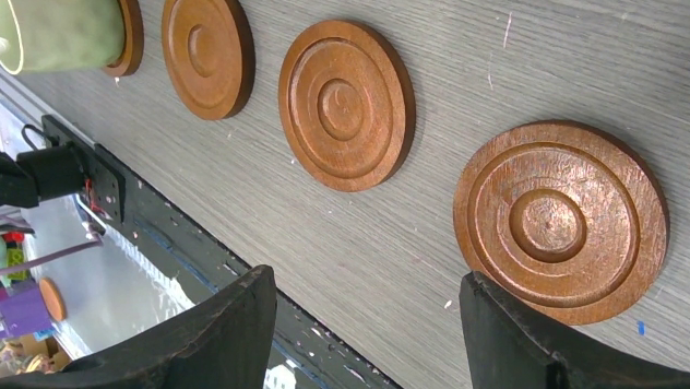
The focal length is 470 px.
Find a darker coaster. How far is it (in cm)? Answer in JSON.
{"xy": [560, 216], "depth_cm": 24.2}
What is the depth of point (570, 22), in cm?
21.7
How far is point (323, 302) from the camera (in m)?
0.398
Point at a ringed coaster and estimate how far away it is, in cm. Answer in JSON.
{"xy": [206, 36], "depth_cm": 37.0}
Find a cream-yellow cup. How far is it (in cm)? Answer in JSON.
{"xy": [49, 11], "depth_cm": 38.4}
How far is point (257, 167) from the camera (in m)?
0.395
